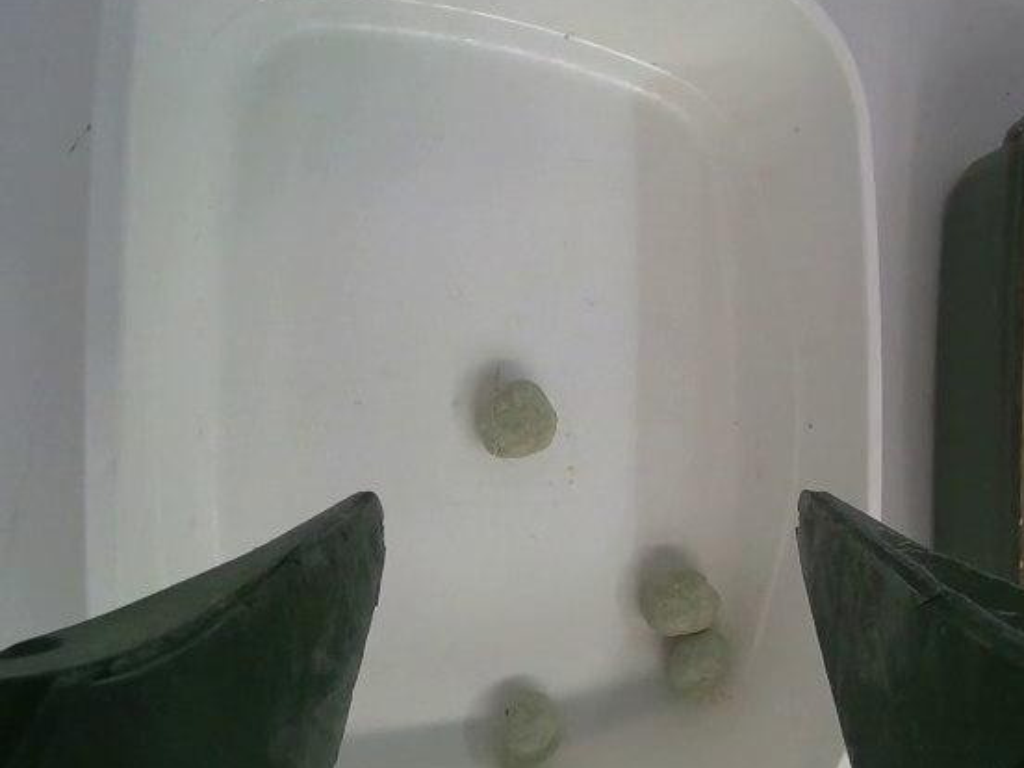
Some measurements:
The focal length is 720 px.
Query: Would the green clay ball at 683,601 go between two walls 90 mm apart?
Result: yep
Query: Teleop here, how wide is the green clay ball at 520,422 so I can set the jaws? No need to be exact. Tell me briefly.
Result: roughly 32 mm
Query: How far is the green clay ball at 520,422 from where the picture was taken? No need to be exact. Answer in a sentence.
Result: Its depth is about 299 mm.
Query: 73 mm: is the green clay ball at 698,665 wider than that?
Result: nope
